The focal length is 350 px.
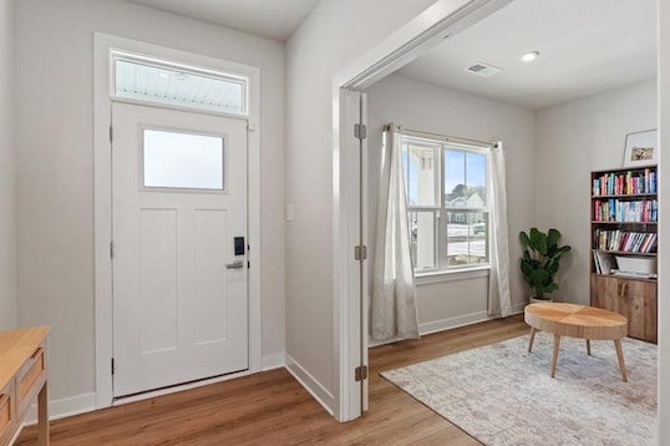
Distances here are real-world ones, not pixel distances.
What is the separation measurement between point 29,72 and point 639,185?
5427 millimetres

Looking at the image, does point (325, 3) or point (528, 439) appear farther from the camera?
point (325, 3)

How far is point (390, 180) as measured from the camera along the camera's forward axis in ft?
11.6

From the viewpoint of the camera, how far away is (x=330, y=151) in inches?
93.3

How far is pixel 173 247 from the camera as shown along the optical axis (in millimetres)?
2722

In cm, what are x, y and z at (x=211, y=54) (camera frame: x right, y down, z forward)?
(-99, -136, 281)

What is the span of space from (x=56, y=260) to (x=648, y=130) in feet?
18.4

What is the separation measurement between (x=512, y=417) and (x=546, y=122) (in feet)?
13.1

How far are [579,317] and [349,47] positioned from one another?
2734 mm

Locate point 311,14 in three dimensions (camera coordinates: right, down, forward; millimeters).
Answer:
(-168, -1593, 2614)

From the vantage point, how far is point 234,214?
2922 millimetres

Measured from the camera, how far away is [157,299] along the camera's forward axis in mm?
2683

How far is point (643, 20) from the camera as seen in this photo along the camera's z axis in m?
2.48

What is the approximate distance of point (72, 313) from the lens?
245 centimetres

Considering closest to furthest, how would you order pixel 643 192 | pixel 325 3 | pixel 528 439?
pixel 528 439 → pixel 325 3 → pixel 643 192

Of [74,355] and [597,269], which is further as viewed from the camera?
[597,269]

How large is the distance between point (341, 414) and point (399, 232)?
183cm

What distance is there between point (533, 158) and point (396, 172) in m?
2.52

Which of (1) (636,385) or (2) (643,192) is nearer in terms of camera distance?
(1) (636,385)

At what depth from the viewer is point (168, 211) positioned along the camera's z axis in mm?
2706

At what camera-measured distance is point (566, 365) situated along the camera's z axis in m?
2.96

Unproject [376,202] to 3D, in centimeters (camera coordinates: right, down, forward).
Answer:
(44, -22, 359)

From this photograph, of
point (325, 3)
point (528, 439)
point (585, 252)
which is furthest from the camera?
point (585, 252)
